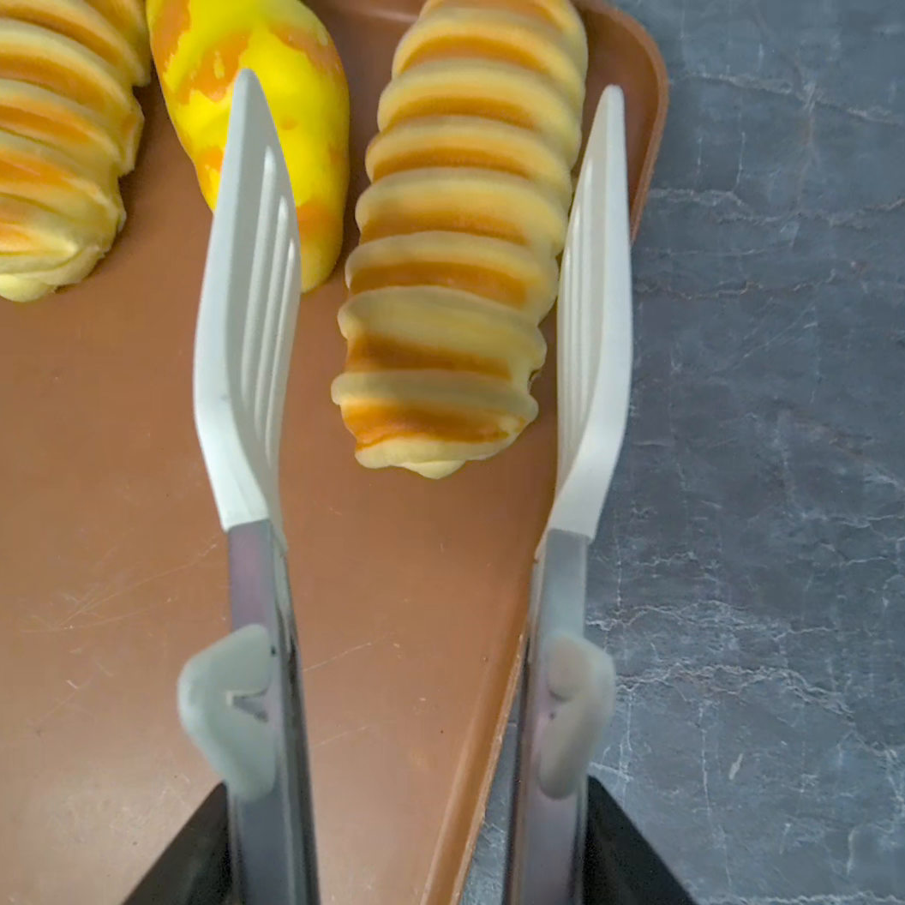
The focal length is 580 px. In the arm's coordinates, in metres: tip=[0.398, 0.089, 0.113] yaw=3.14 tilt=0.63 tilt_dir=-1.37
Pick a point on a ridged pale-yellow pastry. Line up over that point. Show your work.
Ridged pale-yellow pastry: at (32, 152)
Where the gripper would land: (447, 703)
Offset right in the image: about -0.131 m
Offset up in the image: about 0.169 m
Image right, in the arm's axes = (cos(yaw), sin(yaw)) = (cos(3.14), sin(3.14)) = (-1.000, 0.002)
Image up, in the arm's axes = (-sin(yaw), cos(yaw)) = (-0.002, -1.000)
Move = offset right * image right + offset up * image up = -0.131 * (-1.000, 0.002) + 0.169 * (-0.002, -1.000) = (0.131, -0.169) m
New position = tip + move = (0.398, 0.089) + (0.131, -0.169) = (0.529, -0.080) m
Length of the move = sqrt(0.131^2 + (-0.169)^2) = 0.214 m
Lined up before moving (within 0.02 m)? 0.214 >= 0.02, so no
